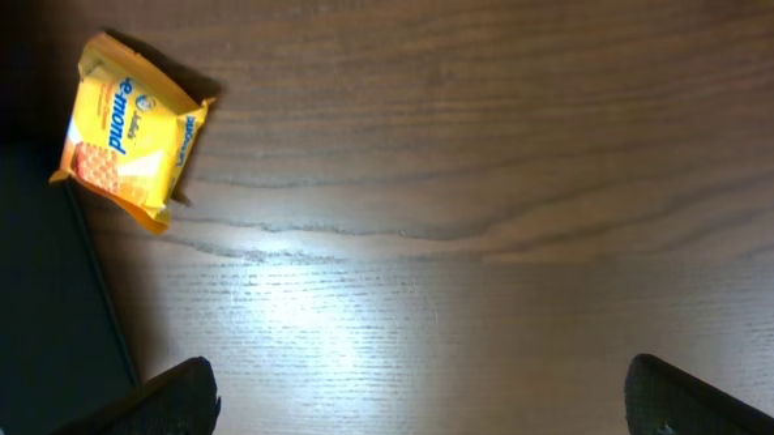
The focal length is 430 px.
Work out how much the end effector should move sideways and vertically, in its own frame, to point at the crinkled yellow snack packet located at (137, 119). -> Move the gripper 131 mm left and 38 mm up.
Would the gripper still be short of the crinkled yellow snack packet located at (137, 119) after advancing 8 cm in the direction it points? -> Yes
